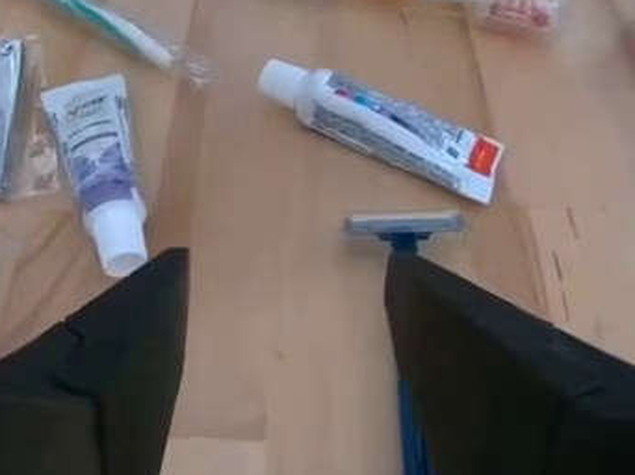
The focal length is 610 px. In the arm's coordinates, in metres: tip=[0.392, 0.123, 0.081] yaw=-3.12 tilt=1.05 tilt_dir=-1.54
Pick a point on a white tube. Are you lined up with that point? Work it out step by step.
White tube: at (370, 121)
Spot straight below the gripper: (284, 429)
Error right in the picture ~ 0.037 m
Error up in the picture ~ 0.111 m
Picture right, in the arm's axes = (cos(yaw), sin(yaw)) = (cos(-3.12), sin(-3.12)) = (-1.000, -0.022)
Picture up, in the arm's axes = (-sin(yaw), cos(yaw)) = (0.022, -1.000)
Move = error right * picture right + error up * picture up = 0.037 * (-1.000, -0.022) + 0.111 * (0.022, -1.000) = (-0.035, -0.112) m
Goal = tip + move = (0.392, 0.123) + (-0.035, -0.112) = (0.357, 0.011) m
Length of the move = sqrt((-0.035)**2 + (-0.112)**2) = 0.117 m
Lined up (within 0.02 m)? 0.117 >= 0.02, so no
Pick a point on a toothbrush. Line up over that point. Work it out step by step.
Toothbrush: at (515, 6)
Spot straight below the gripper: (284, 429)
Error right in the picture ~ 0.118 m
Error up in the picture ~ 0.188 m
Picture right, in the arm's axes = (cos(yaw), sin(yaw)) = (cos(-3.12), sin(-3.12)) = (-1.000, -0.022)
Picture up, in the arm's axes = (-sin(yaw), cos(yaw)) = (0.022, -1.000)
Move = error right * picture right + error up * picture up = 0.118 * (-1.000, -0.022) + 0.188 * (0.022, -1.000) = (-0.114, -0.191) m
Goal = tip + move = (0.392, 0.123) + (-0.114, -0.191) = (0.278, -0.068) m
Length of the move = sqrt((-0.114)**2 + (-0.191)**2) = 0.222 m
Lined up already (within 0.02 m)? 0.222 >= 0.02, so no
